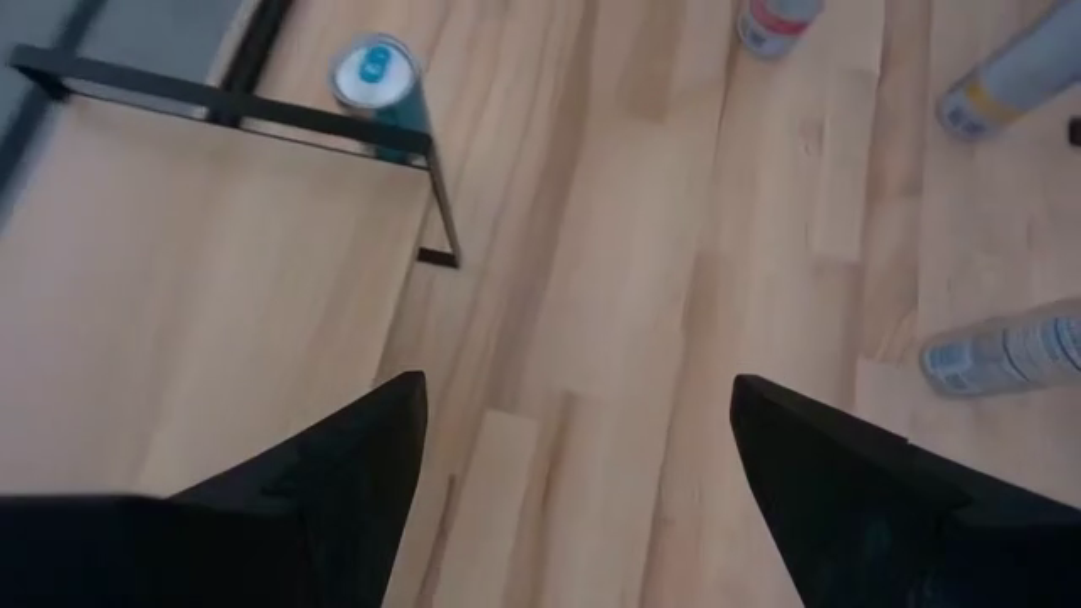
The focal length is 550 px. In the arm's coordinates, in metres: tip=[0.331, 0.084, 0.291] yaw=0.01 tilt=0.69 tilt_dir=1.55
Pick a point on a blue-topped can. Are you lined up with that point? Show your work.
Blue-topped can: at (375, 76)
Where the gripper would land if lowered straight down: (548, 475)
Error right in the image ≈ -0.105 m
Error up in the image ≈ 0.212 m
Image right, in the arm's axes = (cos(yaw), sin(yaw)) = (cos(0.01), sin(0.01)) = (1.000, 0.010)
Image up, in the arm's axes = (-sin(yaw), cos(yaw)) = (-0.010, 1.000)
Move = error right × image right + error up × image up = -0.105 × (1.000, 0.010) + 0.212 × (-0.010, 1.000) = (-0.107, 0.211) m
New position = tip + move = (0.331, 0.084) + (-0.107, 0.211) = (0.224, 0.295) m
Distance to move = √((-0.107)² + 0.211²) = 0.237 m
Lined up (within 0.02 m)? 0.237 ≥ 0.02, so no
